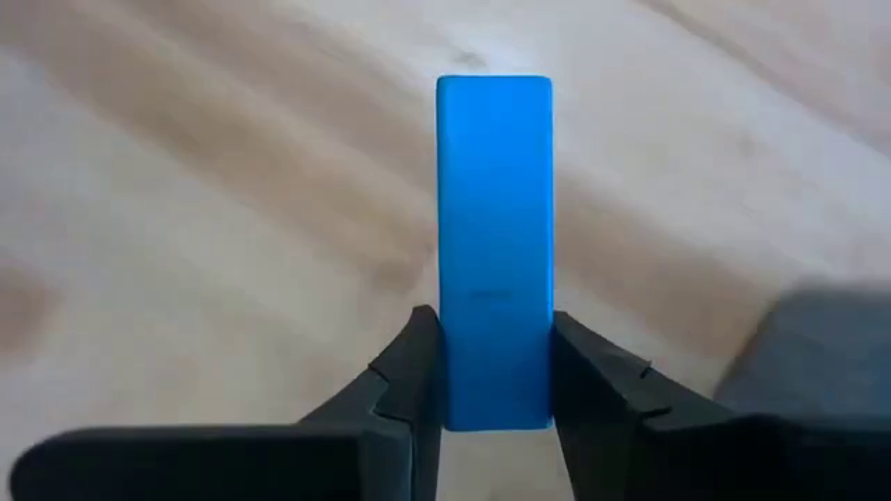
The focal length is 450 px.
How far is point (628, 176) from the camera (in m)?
0.192
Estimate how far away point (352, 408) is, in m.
0.063
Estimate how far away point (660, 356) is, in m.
0.199
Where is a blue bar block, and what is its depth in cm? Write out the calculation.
Location: (493, 109)
Edge pixels: (494, 77), (494, 429)
Apparent size = 429 − 77 = 352 px
True size ≈ 7.4 cm
Distance from the camera = focal length × true size ÷ apparent size = 450 × 7.4 ÷ 352 = 9.5 cm
